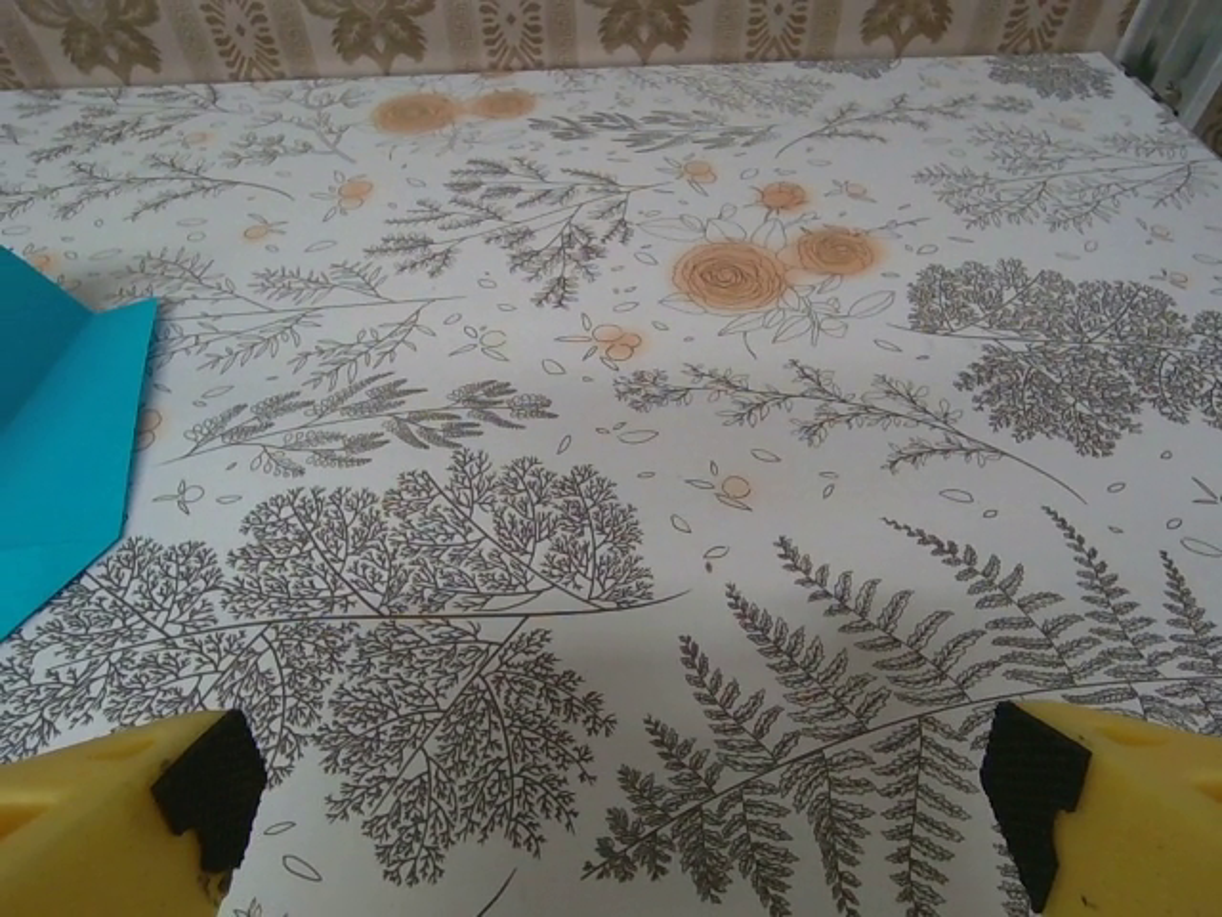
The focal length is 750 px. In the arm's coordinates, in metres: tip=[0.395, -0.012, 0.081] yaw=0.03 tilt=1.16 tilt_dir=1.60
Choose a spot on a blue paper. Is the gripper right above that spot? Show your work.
Blue paper: pixel (69, 358)
Spot straight below the gripper: (631, 871)
Gap right in the image ≈ -0.176 m
Gap up in the image ≈ 0.147 m
Image right, in the arm's axes = (cos(yaw), sin(yaw)) = (cos(0.03), sin(0.03)) = (1.000, 0.030)
Image up, in the arm's axes = (-sin(yaw), cos(yaw)) = (-0.030, 1.000)
Move = gap right × image right + gap up × image up = -0.176 × (1.000, 0.030) + 0.147 × (-0.030, 1.000) = (-0.180, 0.142) m
Target = tip + move = (0.395, -0.012) + (-0.180, 0.142) = (0.215, 0.130) m
Distance to move = √((-0.180)² + 0.142²) = 0.229 m
Lined up (within 0.02 m)? 0.229 ≥ 0.02, so no
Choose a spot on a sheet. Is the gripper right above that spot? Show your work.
Sheet: pixel (638, 447)
Spot straight below the gripper: (631, 871)
Gap right in the image ≈ 0.004 m
Gap up in the image ≈ 0.108 m
Image right, in the arm's axes = (cos(yaw), sin(yaw)) = (cos(0.03), sin(0.03)) = (1.000, 0.030)
Image up, in the arm's axes = (-sin(yaw), cos(yaw)) = (-0.030, 1.000)
Move = gap right × image right + gap up × image up = 0.004 × (1.000, 0.030) + 0.108 × (-0.030, 1.000) = (0.001, 0.108) m
Target = tip + move = (0.395, -0.012) + (0.001, 0.108) = (0.396, 0.096) m
Distance to move = √(0.001² + 0.108²) = 0.108 m
Lined up (within 0.02 m)? 0.108 ≥ 0.02, so no
